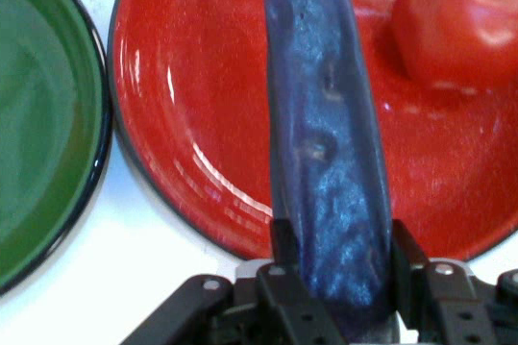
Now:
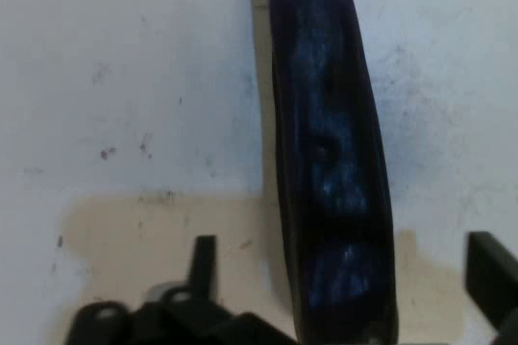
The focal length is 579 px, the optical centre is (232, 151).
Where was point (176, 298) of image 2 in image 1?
on the gripper
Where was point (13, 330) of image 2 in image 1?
out of view
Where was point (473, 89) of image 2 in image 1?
out of view
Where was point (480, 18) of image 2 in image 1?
out of view
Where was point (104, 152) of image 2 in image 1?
out of view
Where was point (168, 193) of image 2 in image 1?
out of view
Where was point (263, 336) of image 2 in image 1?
on the gripper
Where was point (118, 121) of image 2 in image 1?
out of view
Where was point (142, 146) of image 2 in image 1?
out of view
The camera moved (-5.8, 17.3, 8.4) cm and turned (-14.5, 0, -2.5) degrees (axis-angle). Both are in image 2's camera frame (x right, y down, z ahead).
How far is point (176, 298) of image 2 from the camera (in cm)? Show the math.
In image 1: it moves with the camera, so can't triangulate
Depth by eye ~ 12.8 cm
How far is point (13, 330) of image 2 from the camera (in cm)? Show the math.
In image 1: out of view, so can't triangulate
Depth by eye ~ 24.6 cm
